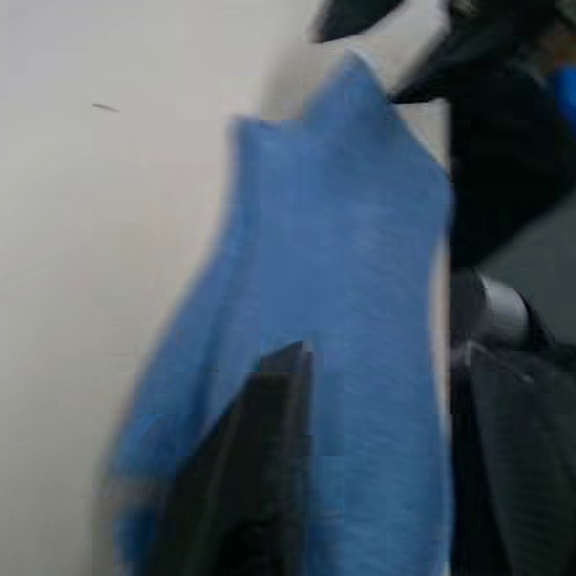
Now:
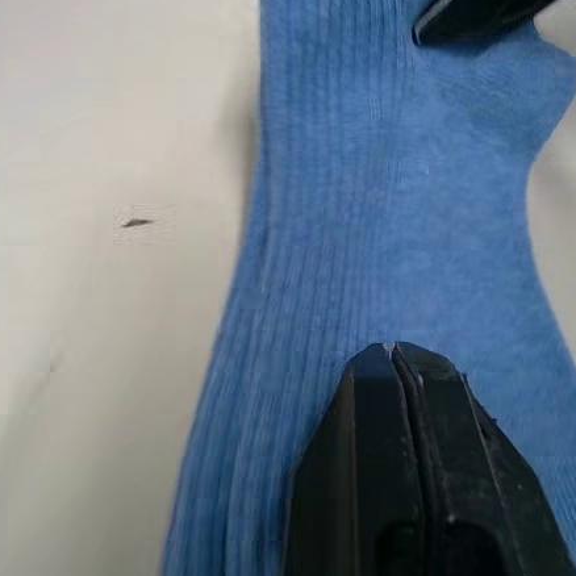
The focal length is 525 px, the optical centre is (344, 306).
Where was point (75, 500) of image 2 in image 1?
[13, 246]
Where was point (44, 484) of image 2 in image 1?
out of view
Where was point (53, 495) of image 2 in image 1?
out of view
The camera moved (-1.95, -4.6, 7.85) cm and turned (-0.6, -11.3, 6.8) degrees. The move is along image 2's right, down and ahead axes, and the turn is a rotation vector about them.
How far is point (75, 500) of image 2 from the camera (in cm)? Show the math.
Same point in image 1: (13, 246)
Lens distortion: small
Without the rotation = (13, 246) rotated by (0.6, 11.3, -6.8) degrees = (138, 277)
Shift in y = 277 - 500 = -223 px
Pixels from centre = 277 - 306 = -29 px
Depth = (focal length × move down - pixels from centre × move ahead) / shift = (525 × (-4.6) - (-29) × 7.85) / (-223) = (-2415 - (-227.65)) / (-223) = -2187.35 / (-223) = 9.8 cm
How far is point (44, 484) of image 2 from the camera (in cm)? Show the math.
Same point in image 1: out of view, so can't triangulate
Estimated depth ≈ 10.0 cm
